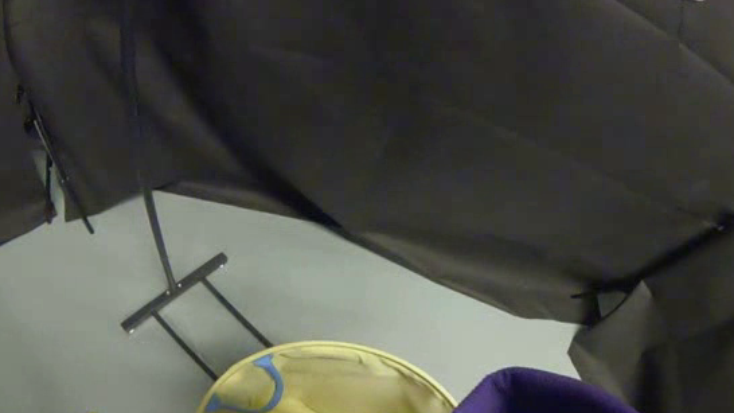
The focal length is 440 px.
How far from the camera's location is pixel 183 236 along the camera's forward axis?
920mm

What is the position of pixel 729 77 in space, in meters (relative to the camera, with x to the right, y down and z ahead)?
(0.447, -0.208, 0.378)

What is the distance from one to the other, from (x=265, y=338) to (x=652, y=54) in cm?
85.2

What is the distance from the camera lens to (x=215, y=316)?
80.9cm

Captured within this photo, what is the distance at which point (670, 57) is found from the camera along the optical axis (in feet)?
1.357

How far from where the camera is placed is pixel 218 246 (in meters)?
0.915

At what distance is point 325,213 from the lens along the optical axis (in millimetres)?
867

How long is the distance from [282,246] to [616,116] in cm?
71.7

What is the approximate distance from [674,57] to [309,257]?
798 millimetres

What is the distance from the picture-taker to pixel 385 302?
0.875 meters

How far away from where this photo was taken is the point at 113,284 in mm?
812

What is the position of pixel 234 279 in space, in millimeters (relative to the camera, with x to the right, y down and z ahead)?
(-285, 169, 874)

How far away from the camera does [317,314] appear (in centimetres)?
85.3

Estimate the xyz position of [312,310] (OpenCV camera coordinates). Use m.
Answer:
(-0.115, 0.240, 0.858)

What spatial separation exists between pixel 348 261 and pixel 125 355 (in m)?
0.530

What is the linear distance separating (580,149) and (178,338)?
806 mm

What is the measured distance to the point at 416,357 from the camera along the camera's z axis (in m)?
0.813

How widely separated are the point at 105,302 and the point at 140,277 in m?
0.102
